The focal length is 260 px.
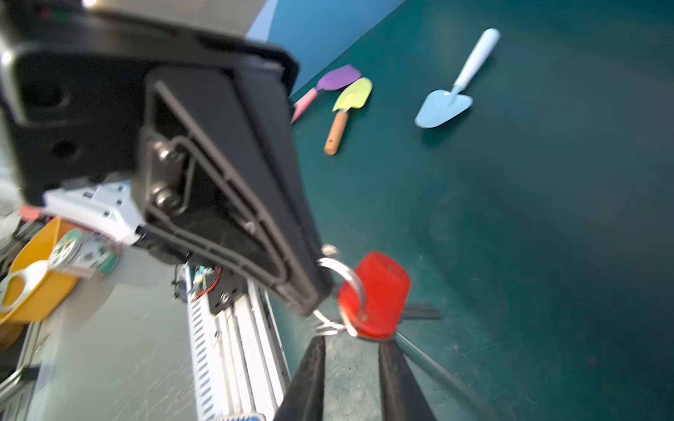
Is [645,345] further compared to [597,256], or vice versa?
[597,256]

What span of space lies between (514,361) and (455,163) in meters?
0.23

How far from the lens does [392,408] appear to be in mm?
74

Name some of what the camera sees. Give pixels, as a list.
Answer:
- key (381,291)
- wire ring (347,272)

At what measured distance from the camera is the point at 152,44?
0.252ft

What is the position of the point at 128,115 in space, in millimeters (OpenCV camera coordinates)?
(-64, -28, 84)

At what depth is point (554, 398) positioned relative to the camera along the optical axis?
237 mm

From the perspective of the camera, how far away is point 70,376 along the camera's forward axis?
1.766 feet

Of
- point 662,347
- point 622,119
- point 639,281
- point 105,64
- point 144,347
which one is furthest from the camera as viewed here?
point 144,347

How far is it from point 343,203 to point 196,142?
1.158 ft

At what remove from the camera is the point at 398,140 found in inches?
17.26

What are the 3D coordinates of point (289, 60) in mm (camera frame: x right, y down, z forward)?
(-22, -68, 124)

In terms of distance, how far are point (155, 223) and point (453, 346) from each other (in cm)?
29.6

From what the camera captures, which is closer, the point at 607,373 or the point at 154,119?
the point at 154,119

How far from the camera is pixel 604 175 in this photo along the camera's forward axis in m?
0.28

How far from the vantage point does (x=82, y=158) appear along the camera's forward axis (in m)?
0.09

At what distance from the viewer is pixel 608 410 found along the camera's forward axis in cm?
21.9

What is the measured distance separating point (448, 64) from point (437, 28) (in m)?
0.12
